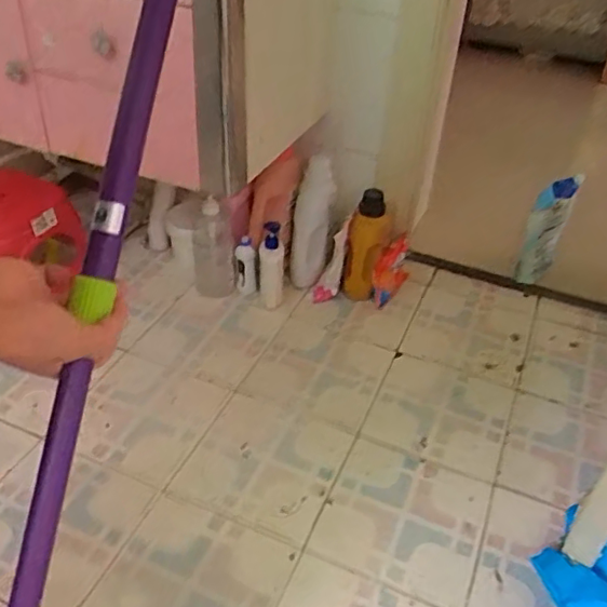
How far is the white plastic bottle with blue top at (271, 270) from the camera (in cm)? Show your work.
Edge pixels: (271, 221), (271, 309)
Actual size: about 18.9 cm
Size in pixels = 309 - 221 = 88 px
Focal length: about 640 px
Distance from the camera = focal length * actual size / size in pixels = 640 * 18.9 / 88 = 137.5 cm
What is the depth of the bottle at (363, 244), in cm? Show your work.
Edge pixels: (374, 187), (359, 300)
Actual size: about 25.0 cm
Size in pixels = sqrt((374 - 359)^2 + (300 - 187)^2) = 114 px
Distance from the camera = focal length * actual size / size in pixels = 640 * 25.0 / 114 = 140.4 cm
